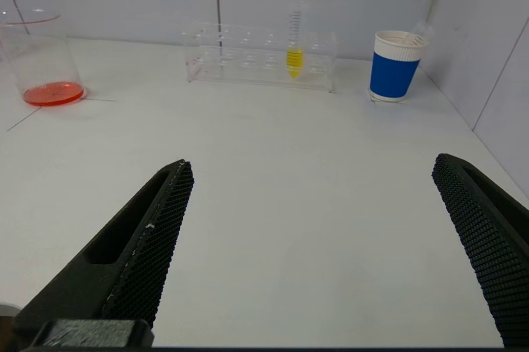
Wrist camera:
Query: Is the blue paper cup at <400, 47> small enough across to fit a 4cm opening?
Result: no
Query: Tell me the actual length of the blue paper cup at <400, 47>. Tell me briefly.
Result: My estimate is 11.1cm.
